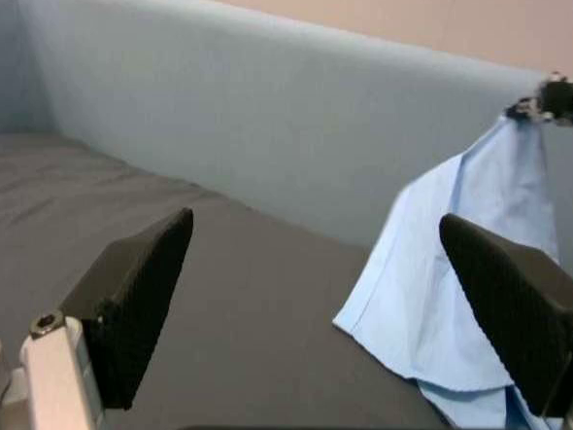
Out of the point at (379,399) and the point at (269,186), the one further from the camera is the point at (269,186).
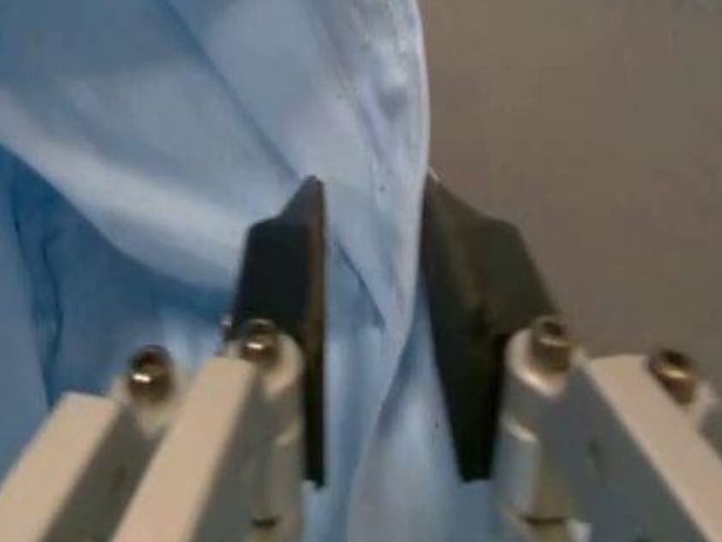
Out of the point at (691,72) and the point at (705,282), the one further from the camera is the point at (691,72).
